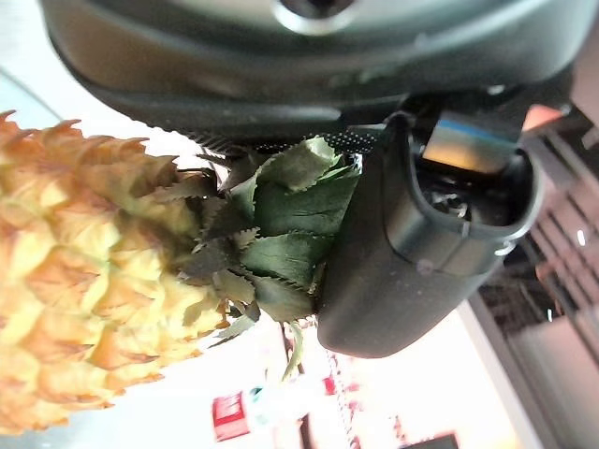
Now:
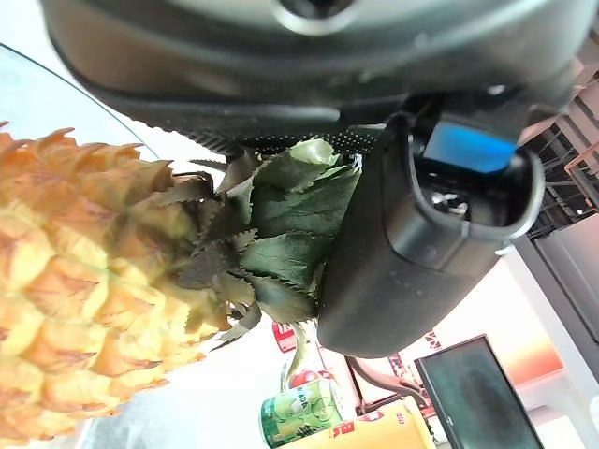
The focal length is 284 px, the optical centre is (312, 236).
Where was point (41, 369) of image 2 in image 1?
moved
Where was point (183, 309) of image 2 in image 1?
moved
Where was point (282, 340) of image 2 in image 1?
[220, 426]
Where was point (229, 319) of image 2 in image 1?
on the gripper
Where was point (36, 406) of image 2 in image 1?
moved
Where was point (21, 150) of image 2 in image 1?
moved
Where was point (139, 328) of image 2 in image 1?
moved
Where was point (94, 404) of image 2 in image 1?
moved
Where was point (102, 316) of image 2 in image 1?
moved
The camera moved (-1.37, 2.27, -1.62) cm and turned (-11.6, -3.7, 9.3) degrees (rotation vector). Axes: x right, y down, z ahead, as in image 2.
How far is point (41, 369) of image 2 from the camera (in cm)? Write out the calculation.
In image 1: it moved, so can't triangulate
Estimated depth: about 7.8 cm
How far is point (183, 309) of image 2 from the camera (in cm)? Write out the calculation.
In image 1: it moved, so can't triangulate
Estimated depth: about 9.4 cm
